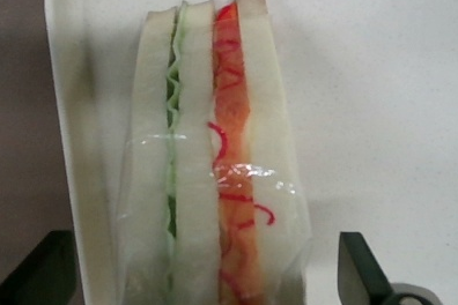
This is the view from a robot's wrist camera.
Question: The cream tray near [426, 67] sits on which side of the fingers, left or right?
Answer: Right, as far as I can tell.

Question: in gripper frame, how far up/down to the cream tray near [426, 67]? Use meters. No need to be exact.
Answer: Shift 0.06 m up.

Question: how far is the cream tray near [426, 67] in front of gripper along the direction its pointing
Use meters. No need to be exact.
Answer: 0.03 m or so.

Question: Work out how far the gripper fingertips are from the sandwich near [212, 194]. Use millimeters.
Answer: I'd put it at 43 mm.

